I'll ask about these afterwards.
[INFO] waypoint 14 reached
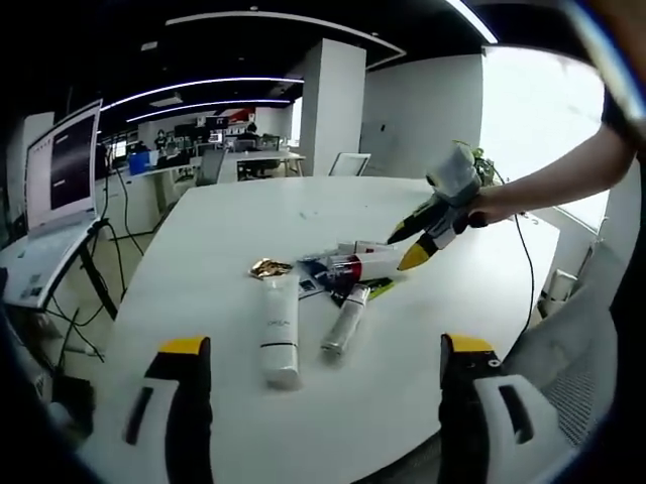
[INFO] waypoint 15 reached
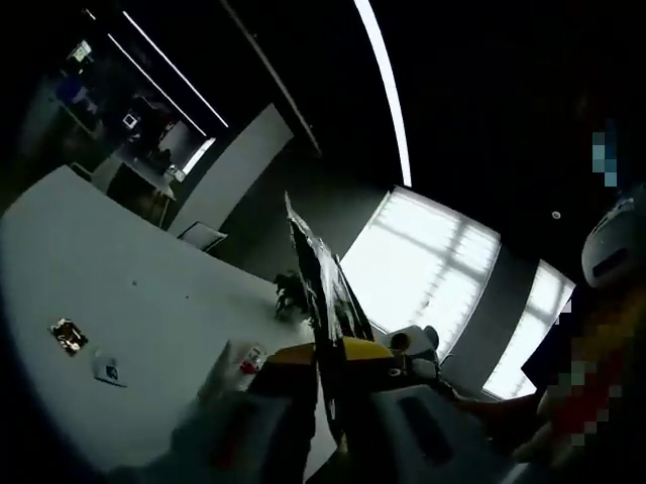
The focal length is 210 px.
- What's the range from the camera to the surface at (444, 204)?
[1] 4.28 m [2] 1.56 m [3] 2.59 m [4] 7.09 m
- [3] 2.59 m
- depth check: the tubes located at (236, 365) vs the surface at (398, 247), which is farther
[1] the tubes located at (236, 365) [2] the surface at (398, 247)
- [2] the surface at (398, 247)
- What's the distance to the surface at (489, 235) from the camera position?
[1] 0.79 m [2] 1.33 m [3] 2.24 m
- [3] 2.24 m
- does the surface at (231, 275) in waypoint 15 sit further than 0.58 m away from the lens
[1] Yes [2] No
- [1] Yes
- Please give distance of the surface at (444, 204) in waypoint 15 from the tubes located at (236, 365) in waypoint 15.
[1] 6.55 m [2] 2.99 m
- [2] 2.99 m
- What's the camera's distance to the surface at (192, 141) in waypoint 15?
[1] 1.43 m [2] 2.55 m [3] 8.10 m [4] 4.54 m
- [4] 4.54 m
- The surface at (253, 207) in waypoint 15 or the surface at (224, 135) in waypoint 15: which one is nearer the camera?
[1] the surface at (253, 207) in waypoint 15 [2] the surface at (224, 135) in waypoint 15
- [2] the surface at (224, 135) in waypoint 15
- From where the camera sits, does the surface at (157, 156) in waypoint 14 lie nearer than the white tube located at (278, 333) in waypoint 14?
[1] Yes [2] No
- [2] No
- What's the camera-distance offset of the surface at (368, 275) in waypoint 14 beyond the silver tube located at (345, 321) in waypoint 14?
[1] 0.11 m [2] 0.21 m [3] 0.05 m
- [1] 0.11 m
